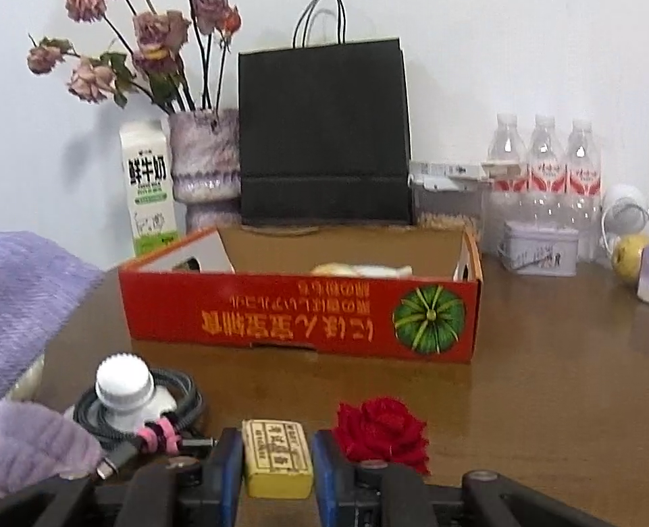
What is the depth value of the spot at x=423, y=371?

38.8 centimetres

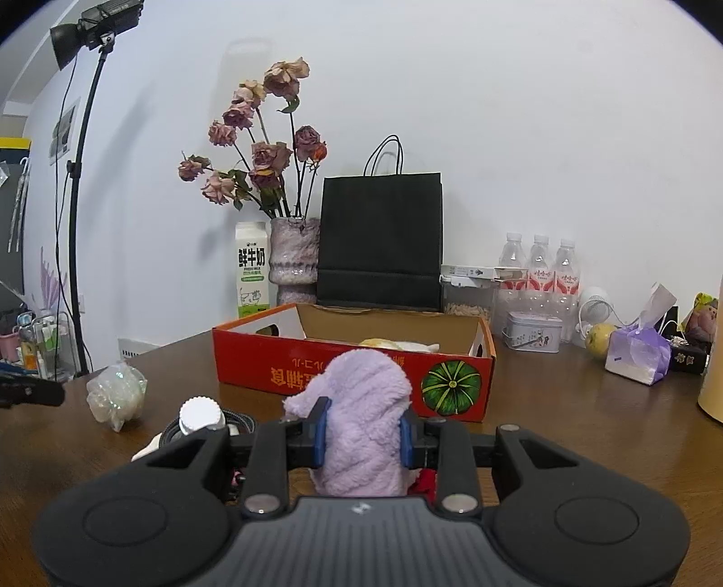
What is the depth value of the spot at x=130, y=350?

111.8 centimetres

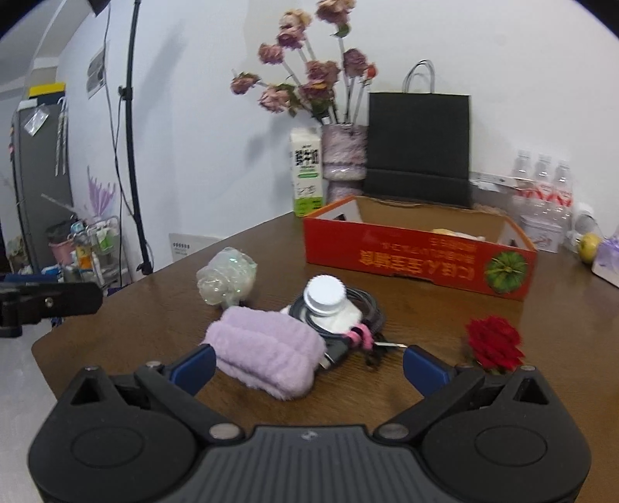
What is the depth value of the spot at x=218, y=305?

31.6 centimetres

